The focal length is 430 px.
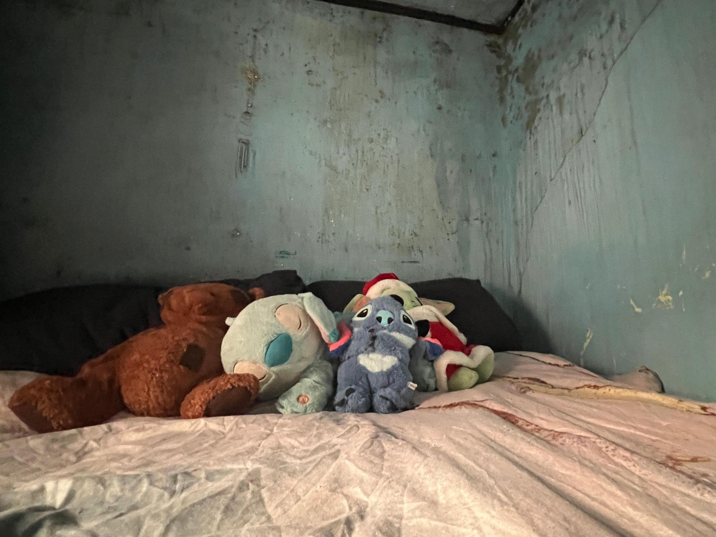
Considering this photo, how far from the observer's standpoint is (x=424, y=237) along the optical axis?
2.04 meters

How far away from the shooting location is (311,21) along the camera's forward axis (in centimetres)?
212

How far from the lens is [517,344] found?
62.9 inches

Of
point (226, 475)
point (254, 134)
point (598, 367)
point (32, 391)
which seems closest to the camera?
point (226, 475)

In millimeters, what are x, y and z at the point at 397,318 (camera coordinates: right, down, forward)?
(99, 120, 1023)

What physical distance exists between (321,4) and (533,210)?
4.79 feet

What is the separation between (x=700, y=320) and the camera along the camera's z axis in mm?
1027

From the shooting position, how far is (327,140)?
2035mm

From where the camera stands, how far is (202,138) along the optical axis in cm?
193

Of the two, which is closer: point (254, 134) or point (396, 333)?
point (396, 333)

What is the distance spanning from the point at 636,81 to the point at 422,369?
1137 millimetres

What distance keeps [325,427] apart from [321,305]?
0.36 meters

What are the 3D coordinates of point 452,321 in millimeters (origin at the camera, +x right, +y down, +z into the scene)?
(358, 197, 1571)

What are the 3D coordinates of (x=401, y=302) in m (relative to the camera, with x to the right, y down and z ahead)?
(0.13, 0.10, 1.22)

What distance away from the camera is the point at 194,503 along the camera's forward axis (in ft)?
1.67

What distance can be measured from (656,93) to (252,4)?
1.79 meters

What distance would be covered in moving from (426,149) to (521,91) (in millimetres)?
540

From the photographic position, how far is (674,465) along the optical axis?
1.83 ft

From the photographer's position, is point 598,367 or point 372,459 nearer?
point 372,459

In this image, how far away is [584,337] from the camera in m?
1.47

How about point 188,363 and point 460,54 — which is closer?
point 188,363

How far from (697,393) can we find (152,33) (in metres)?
2.43

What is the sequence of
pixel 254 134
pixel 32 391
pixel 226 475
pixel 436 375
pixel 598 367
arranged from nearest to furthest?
pixel 226 475, pixel 32 391, pixel 436 375, pixel 598 367, pixel 254 134
